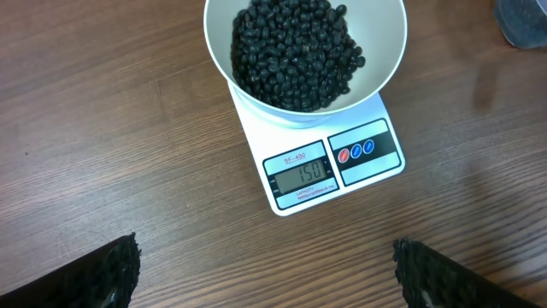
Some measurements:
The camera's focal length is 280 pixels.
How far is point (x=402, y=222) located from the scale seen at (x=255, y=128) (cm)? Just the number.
18.8
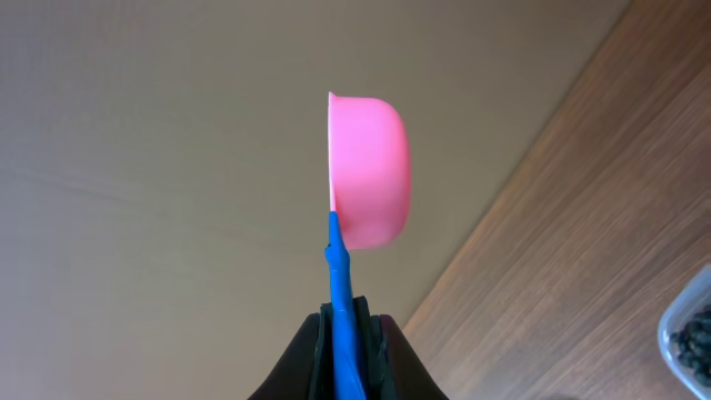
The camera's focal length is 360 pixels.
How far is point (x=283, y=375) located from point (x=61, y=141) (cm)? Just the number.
46.6
